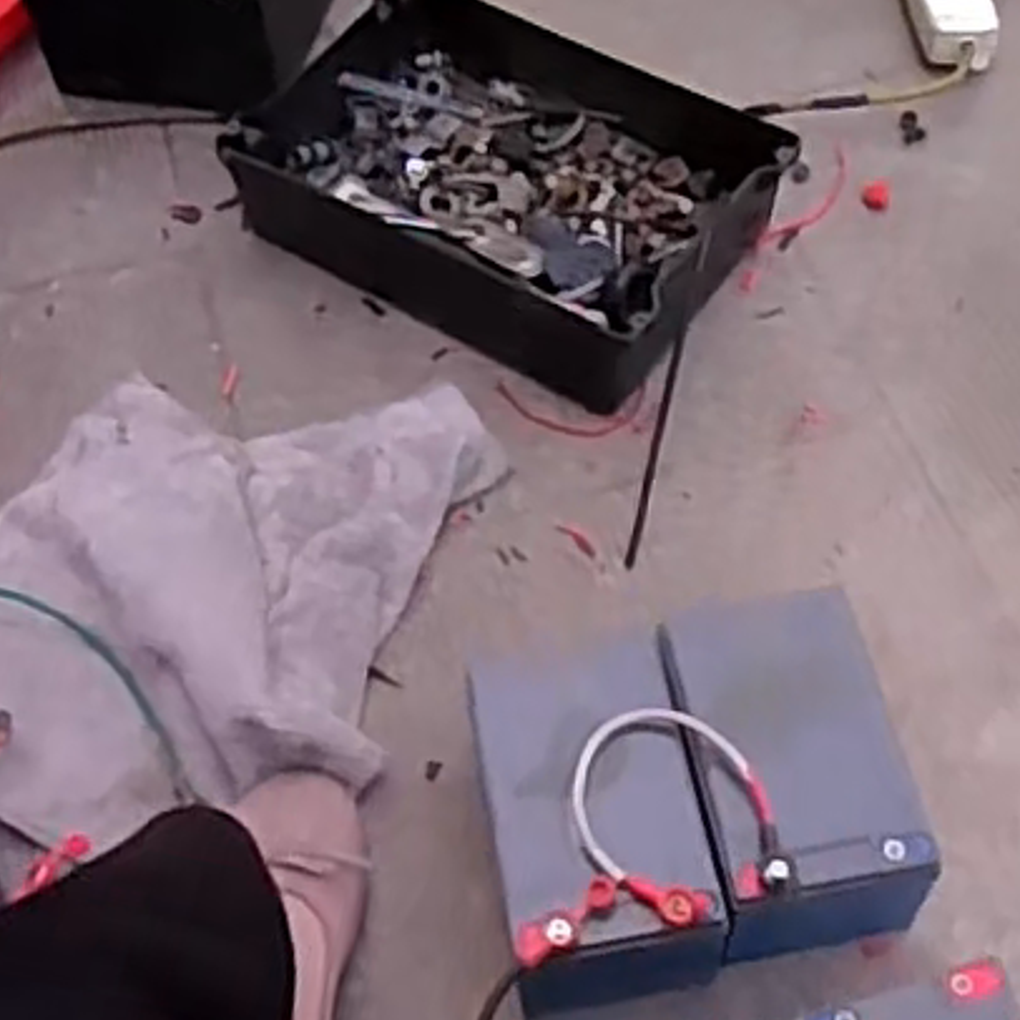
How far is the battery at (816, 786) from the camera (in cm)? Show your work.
Edge pixels: (763, 597), (843, 943)
Physical size: about 17.9 cm
Size in pixels = sqrt((843 - 763)^2 + (943 - 597)^2) = 355 px
Focal length: about 1470 px
Depth = focal length * physical size / size in pixels = 1470 * 17.9 / 355 = 74.1 cm
